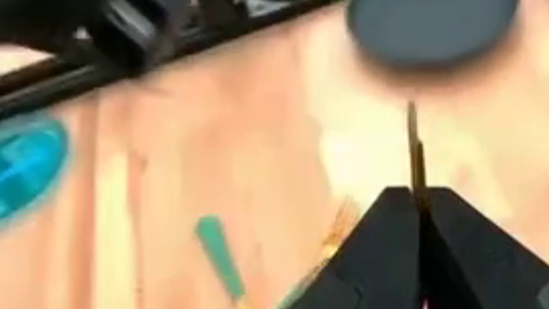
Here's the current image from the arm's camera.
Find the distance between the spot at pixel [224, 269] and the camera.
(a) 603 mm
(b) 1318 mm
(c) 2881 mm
a
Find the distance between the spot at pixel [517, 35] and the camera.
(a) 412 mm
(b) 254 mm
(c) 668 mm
c
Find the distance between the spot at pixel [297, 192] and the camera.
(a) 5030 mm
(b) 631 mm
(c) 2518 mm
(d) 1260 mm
b
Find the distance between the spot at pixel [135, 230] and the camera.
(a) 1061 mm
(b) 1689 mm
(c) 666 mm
c
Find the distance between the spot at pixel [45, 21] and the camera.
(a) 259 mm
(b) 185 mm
a
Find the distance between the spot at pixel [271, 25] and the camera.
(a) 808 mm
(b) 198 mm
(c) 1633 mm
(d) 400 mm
a
